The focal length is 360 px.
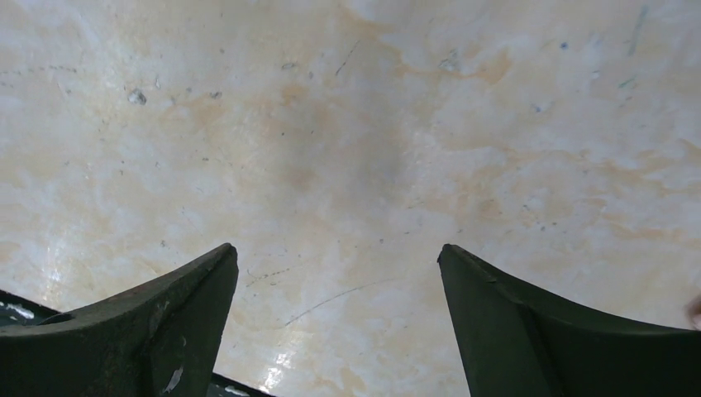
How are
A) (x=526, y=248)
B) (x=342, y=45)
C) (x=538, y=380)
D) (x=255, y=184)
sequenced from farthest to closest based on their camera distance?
(x=526, y=248), (x=255, y=184), (x=342, y=45), (x=538, y=380)

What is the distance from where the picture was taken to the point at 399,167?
0.698ft

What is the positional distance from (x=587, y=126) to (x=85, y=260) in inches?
12.67

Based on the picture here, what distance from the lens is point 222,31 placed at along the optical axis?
183 mm

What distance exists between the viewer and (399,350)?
26.5 centimetres

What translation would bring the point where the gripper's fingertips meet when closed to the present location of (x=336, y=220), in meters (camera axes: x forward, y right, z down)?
(0.075, -0.005, -0.008)

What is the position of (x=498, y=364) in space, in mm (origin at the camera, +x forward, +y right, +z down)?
(94, 39, 43)

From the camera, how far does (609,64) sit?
0.195 m

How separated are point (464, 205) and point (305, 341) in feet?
0.484

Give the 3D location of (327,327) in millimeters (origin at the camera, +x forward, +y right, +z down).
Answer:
(254, -16, 90)

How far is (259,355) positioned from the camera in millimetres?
262

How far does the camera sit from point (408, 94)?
0.649ft

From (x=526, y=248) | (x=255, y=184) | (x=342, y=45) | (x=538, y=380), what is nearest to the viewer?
(x=538, y=380)

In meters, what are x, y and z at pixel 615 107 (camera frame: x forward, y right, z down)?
(0.203, 0.152, -0.054)

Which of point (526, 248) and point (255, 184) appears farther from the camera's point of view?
point (526, 248)

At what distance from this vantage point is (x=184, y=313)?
0.098m

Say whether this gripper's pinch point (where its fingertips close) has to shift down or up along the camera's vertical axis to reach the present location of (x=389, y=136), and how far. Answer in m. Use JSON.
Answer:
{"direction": "up", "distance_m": 0.057}

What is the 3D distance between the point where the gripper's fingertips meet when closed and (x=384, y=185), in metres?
0.078

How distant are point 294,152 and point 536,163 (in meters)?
0.145

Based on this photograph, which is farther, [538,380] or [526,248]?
[526,248]

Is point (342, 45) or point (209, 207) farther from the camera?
point (209, 207)

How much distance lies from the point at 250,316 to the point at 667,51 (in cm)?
29.7

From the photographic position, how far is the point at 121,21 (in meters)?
0.180

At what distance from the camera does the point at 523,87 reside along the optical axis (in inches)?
7.79

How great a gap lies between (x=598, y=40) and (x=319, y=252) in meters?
0.199

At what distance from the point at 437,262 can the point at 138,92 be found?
8.07 inches

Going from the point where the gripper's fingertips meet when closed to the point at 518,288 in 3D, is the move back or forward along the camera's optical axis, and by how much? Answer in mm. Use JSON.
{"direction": "back", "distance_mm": 54}
